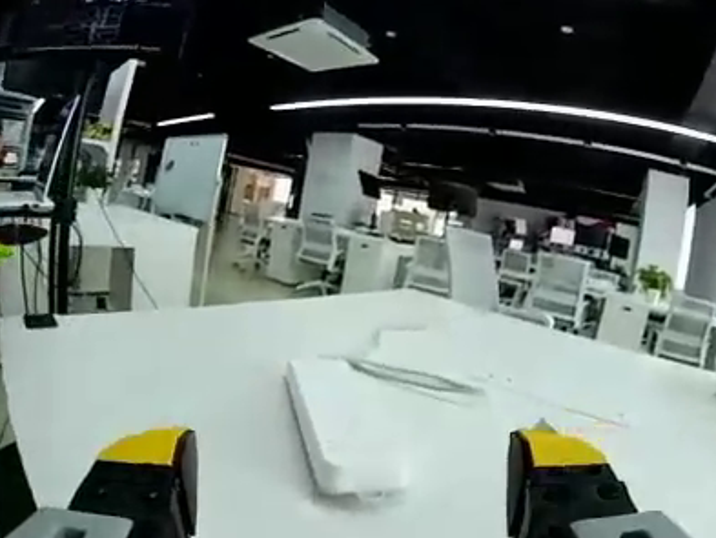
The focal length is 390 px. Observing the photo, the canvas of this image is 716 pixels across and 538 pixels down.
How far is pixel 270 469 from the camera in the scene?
276mm

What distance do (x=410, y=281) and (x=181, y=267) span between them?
7.706 ft

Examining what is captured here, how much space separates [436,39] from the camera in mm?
3084

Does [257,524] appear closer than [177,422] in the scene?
Yes

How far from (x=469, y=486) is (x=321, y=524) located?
0.464 feet

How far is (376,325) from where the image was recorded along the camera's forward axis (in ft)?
2.574

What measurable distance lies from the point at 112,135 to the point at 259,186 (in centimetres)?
289.6

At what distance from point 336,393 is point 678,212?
6032mm

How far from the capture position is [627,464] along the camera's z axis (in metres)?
0.321

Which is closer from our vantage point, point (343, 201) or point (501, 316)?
point (501, 316)

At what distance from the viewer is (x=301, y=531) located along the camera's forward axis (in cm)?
21.2

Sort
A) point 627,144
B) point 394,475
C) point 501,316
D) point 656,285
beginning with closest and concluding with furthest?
point 394,475
point 501,316
point 656,285
point 627,144

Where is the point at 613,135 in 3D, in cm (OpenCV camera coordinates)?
(344.5, -176.9, 410.6)

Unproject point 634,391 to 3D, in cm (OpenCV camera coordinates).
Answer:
(52.9, 23.6, 56.5)

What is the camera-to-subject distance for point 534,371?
0.635m

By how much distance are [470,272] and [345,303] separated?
0.833m

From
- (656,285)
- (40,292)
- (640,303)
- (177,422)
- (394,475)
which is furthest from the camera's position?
(656,285)

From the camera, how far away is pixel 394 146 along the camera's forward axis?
5508 mm

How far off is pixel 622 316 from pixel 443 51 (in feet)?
9.582

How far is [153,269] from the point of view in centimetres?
190.4

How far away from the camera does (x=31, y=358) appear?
0.311m

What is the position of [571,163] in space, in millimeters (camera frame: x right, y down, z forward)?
(3197, -1565, 4953)

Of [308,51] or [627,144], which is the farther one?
[627,144]
